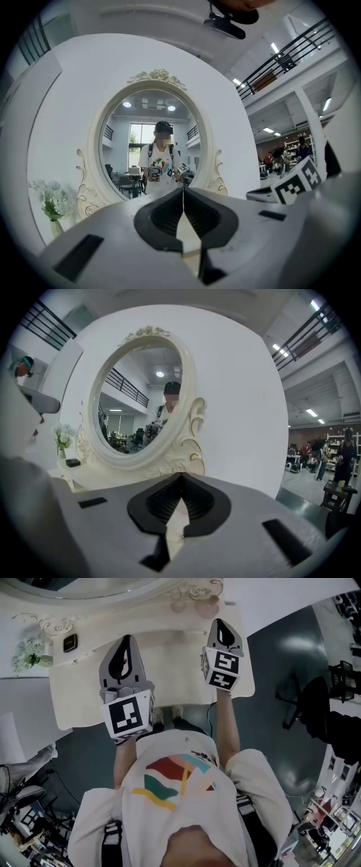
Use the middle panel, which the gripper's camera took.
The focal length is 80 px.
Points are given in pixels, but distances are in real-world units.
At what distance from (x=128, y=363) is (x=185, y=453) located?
1.722 feet

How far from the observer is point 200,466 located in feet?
0.830

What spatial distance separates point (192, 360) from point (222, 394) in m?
0.172

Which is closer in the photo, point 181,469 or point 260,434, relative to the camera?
point 181,469

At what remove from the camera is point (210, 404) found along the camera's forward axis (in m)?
0.278

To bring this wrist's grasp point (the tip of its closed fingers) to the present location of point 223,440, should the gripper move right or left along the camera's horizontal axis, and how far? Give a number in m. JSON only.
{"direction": "right", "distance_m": 0.154}

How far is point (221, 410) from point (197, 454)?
173 millimetres

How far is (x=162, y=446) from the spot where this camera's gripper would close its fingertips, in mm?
161

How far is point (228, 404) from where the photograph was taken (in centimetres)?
28.4

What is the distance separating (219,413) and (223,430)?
0.061 m

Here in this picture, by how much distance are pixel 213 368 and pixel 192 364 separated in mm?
98

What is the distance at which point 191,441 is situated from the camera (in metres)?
0.261

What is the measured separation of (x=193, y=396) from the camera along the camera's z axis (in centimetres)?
25.9

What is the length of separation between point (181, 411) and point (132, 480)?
0.308 metres

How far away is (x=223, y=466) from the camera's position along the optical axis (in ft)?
0.897

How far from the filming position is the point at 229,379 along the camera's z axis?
28.9 cm

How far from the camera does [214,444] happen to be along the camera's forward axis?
10.82 inches

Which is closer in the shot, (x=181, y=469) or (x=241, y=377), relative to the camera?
(x=181, y=469)

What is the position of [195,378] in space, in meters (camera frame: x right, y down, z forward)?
(0.050, -0.184, 0.263)

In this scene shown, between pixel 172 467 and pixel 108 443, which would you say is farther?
pixel 108 443

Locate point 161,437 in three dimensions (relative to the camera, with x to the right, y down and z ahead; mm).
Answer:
(-64, 19, 260)

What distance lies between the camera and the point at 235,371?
29.3 centimetres

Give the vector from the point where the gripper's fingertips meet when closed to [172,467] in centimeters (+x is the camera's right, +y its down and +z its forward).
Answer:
(-2.2, 5.8, 14.8)

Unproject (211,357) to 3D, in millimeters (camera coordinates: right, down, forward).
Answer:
(130, -324, 290)

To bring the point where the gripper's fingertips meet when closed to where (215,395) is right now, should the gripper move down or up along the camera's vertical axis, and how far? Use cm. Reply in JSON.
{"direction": "up", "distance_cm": 18.5}
